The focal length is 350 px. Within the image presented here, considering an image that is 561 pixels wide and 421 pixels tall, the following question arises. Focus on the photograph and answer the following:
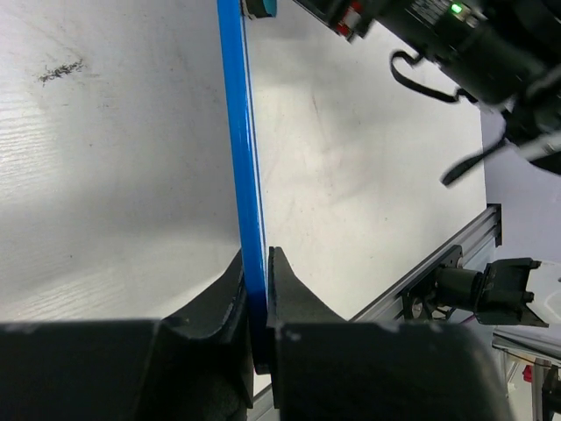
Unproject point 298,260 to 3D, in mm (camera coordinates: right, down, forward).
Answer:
(20, 46, 345)

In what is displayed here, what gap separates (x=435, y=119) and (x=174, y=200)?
1.466ft

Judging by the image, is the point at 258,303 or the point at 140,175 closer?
the point at 258,303

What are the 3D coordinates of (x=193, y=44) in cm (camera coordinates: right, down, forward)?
(-6.5, -12.9, 26.0)

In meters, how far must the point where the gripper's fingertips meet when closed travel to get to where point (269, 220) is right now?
0.17

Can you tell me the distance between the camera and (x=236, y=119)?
8.4cm

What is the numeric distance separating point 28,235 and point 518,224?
829 millimetres

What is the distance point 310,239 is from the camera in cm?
35.5

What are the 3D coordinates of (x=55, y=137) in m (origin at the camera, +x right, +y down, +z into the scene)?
(-0.133, -0.046, 0.204)

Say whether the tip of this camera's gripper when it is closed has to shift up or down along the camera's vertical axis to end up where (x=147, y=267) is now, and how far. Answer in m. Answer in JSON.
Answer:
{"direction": "down", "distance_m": 0.020}

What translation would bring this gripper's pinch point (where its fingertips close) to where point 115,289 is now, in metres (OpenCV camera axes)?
(-0.105, 0.034, 0.081)

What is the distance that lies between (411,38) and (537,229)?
0.65 meters

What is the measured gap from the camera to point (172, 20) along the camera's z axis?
0.25 meters

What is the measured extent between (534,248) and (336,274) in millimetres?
563

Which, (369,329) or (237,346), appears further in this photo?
(237,346)

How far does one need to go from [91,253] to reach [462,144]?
0.61m

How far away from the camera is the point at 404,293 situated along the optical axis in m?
0.48

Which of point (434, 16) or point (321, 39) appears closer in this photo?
point (434, 16)

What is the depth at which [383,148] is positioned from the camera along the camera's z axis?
1.439 ft

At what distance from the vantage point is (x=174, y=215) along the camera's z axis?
25.6 centimetres

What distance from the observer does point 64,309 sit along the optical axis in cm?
21.0

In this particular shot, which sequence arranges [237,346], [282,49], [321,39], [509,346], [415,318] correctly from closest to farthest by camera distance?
[237,346] → [282,49] → [321,39] → [415,318] → [509,346]

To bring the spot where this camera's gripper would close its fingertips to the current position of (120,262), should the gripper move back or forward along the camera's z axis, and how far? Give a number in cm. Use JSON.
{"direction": "forward", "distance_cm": 8.2}

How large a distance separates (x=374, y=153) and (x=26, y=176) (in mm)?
355

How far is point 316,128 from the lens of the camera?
0.35m

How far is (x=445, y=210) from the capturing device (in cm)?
57.2

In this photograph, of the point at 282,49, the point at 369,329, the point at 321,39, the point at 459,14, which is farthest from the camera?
the point at 321,39
